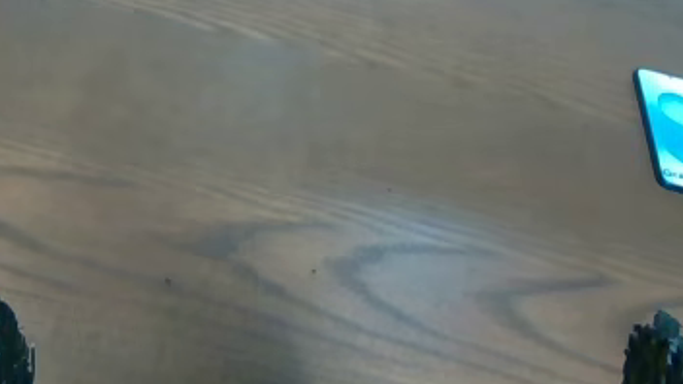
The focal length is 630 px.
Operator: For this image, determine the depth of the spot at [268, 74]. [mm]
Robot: 536 mm
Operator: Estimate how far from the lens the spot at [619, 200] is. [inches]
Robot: 21.2 in
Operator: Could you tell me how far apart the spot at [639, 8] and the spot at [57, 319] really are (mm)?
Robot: 702 mm
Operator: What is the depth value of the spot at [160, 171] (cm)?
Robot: 45.3 cm
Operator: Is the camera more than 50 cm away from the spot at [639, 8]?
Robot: yes
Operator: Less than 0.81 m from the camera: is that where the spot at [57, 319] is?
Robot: yes
